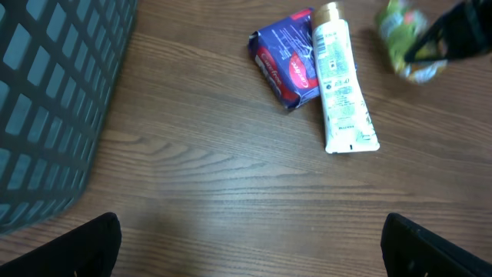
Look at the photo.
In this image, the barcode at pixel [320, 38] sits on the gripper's right.
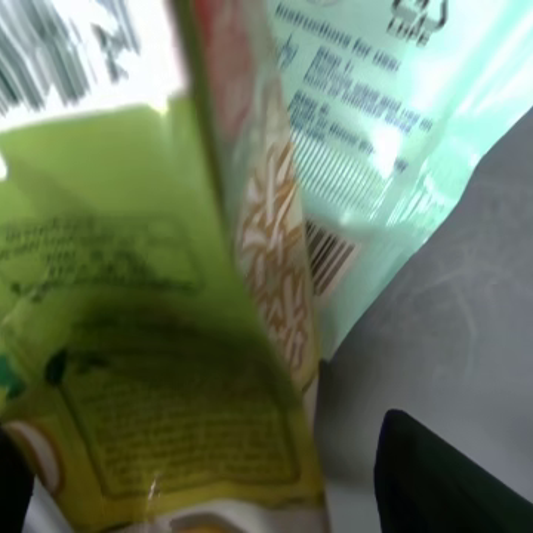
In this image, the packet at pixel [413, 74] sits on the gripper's right.
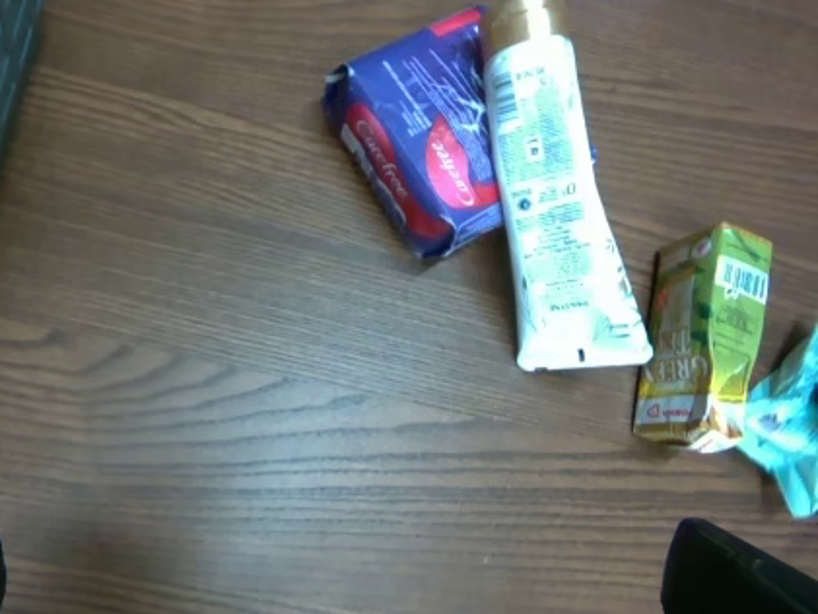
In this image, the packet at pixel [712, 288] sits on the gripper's right.
